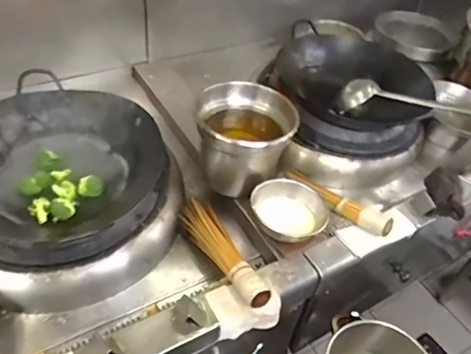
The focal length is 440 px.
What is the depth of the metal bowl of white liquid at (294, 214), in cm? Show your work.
Edge pixels: (251, 209), (329, 210)
Actual span across the view ≈ 17.3 cm
Apparent span = √((329 − 251)² + (210 − 209)²) = 78 px
Distance = focal length × actual span / apparent span = 440 × 17.3 / 78 = 97.6 cm
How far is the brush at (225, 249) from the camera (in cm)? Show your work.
Edge pixels: (186, 203), (260, 307)
Actual span across the view ≈ 26.3 cm
Apparent span = √((260 − 186)² + (307 − 203)²) = 128 px
Distance = focal length × actual span / apparent span = 440 × 26.3 / 128 = 90.4 cm
